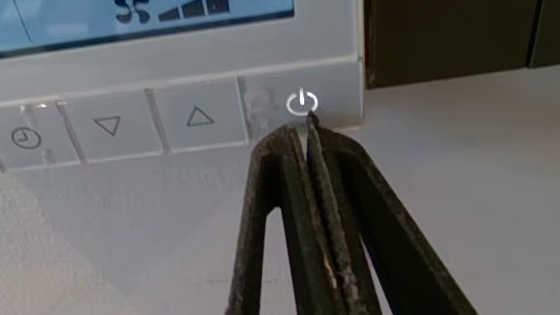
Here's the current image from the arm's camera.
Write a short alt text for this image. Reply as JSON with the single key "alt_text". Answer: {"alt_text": "A dark gripper reaching toward the power symbol on a white wall-mounted control panel"}
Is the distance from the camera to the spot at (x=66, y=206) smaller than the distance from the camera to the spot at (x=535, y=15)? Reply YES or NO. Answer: NO.
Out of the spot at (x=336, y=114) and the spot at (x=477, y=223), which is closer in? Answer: spot at (x=336, y=114)
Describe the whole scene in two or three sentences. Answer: A white control panel with a bluish display is mounted on a pale wall, with a row of buttons marked by a clock, a down triangle, an up triangle and a power symbol. Dark gripper fingers reach up from the bottom of the view, with their tips at the power symbol. Something dark brown is at the top right, beside the panel.
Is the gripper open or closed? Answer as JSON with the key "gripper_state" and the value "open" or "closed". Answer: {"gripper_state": "closed"}
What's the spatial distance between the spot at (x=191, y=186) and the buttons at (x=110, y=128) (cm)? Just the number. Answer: 3.5
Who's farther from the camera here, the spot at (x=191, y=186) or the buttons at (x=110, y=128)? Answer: spot at (x=191, y=186)
